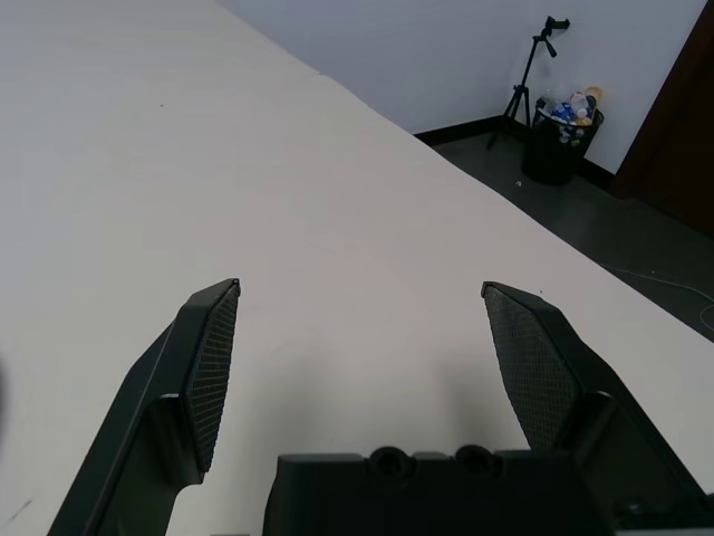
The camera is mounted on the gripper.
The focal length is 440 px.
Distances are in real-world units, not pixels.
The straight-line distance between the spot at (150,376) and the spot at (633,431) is 9.1 cm.
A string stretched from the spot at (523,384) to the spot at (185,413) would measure 7.9 cm.
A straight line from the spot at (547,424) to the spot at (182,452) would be 7.9 cm long.
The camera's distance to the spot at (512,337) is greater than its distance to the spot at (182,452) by 2.7 cm.
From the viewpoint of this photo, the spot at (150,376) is 8.6 cm away.
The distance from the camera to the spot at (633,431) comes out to 7.8 cm.
